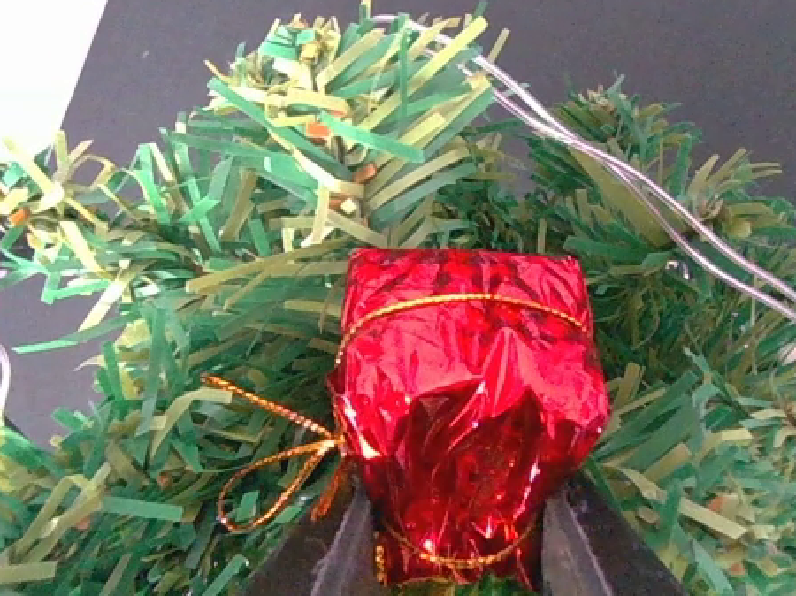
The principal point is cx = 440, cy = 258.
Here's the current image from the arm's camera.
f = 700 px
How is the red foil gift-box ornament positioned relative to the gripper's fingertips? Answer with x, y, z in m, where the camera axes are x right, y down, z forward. (0.000, -0.016, -0.014)
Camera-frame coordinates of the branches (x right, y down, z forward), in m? (-0.033, 0.017, 0.113)
